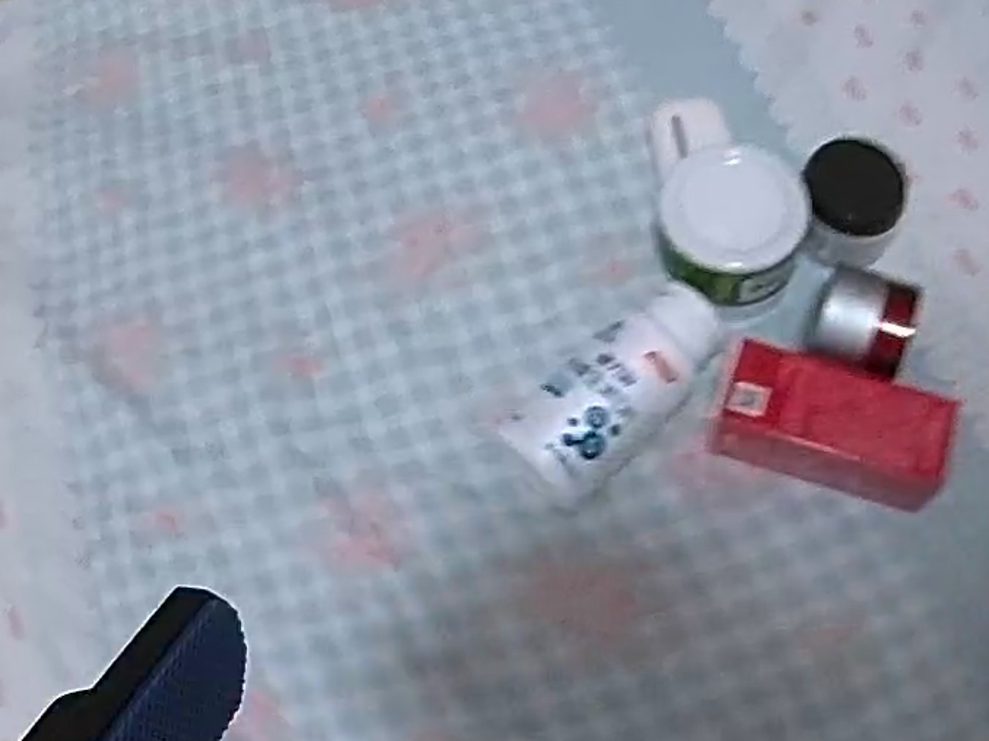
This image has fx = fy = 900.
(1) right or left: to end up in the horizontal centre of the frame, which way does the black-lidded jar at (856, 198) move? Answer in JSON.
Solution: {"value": "left"}
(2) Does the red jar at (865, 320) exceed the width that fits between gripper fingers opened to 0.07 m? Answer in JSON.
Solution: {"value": false}
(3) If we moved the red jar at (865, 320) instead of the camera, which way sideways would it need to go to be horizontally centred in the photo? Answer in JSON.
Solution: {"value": "left"}
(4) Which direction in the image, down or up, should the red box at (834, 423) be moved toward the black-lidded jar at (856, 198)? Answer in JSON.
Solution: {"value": "up"}
